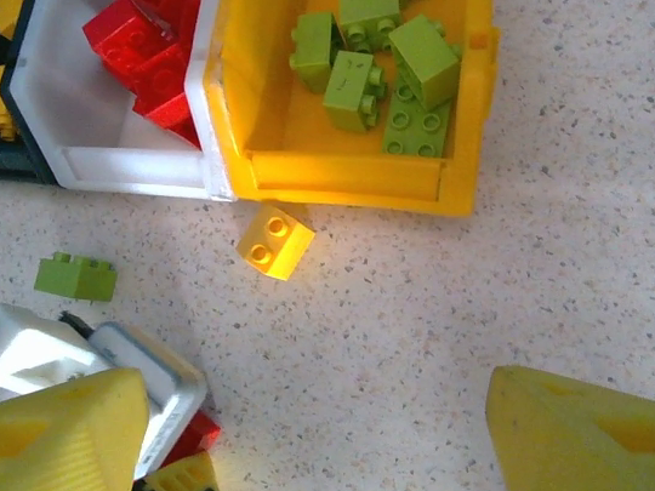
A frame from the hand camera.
**To measure how far the green lego at [77, 275] is from the gripper, holding the tape's zero end at the gripper, which way would the tape run as seen from the camera, left or right?
(A) left (B) right**
A

**Measured horizontally, which is nearer the left border of the photo: the green lego at [77, 275] or the yellow lego at [275, 241]?
(A) the green lego (B) the yellow lego**
A

**Which image half, right or left, should the arm drop a lid in so it is on the other side from the part of the white bin at [125, 169]?
(A) right (B) left**
A

